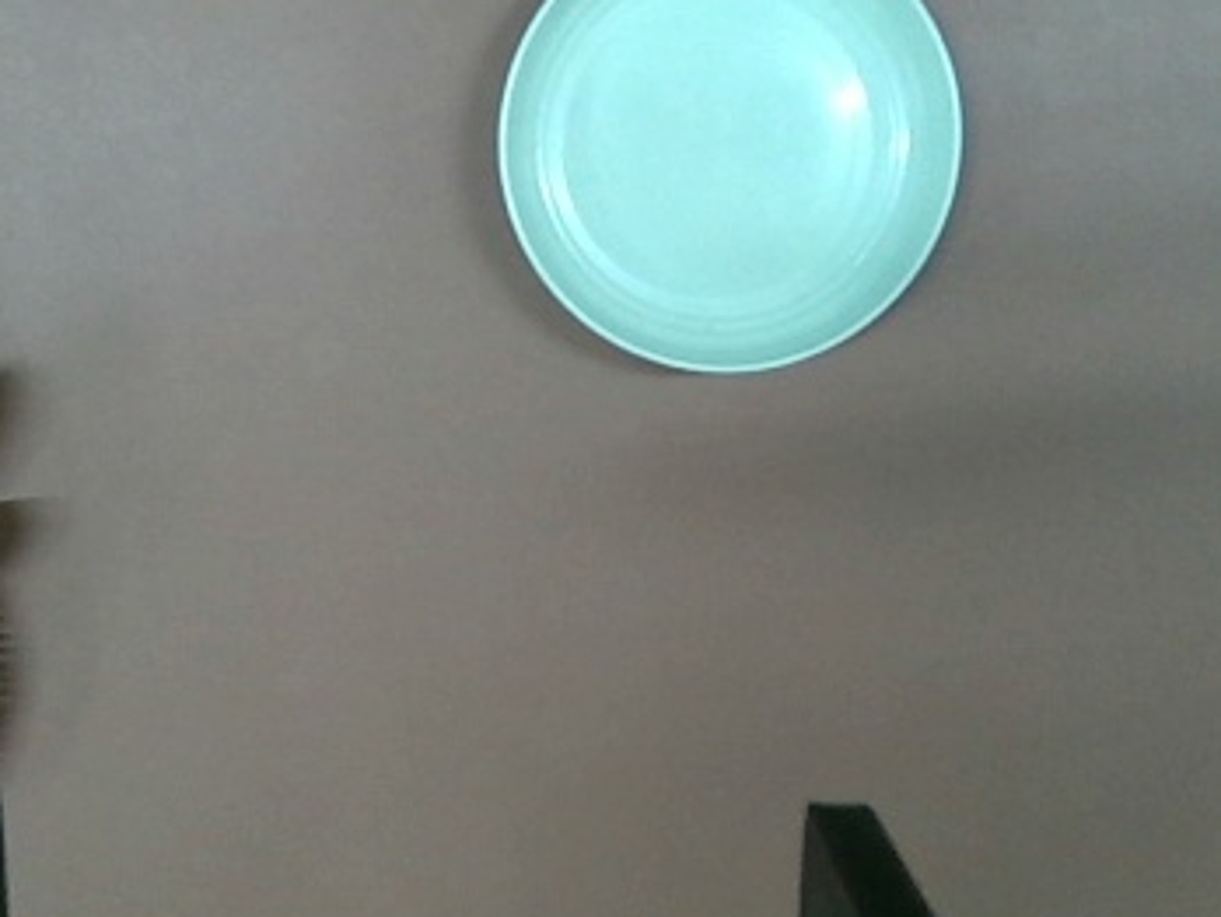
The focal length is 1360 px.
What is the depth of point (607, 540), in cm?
63.1
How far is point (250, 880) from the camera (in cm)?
65.5
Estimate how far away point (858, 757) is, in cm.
64.4
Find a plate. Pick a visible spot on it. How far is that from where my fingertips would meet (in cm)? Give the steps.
Where the fingertips would meet: pixel (405, 881), depth ~ 16.4 cm
Plate: pixel (732, 99), depth ~ 59.8 cm
Ahead = object depth - fingertip depth = 59.8 - 16.4 = 43.4 cm
Right of the fingertips ~ 11.7 cm
Down from the fingertips ~ -18.1 cm
Straight-line distance = sqrt(ahead**2 + right**2 + down**2) = sqrt(43.4**2 + 11.7**2 + (-18.1)**2) = 48.5 cm
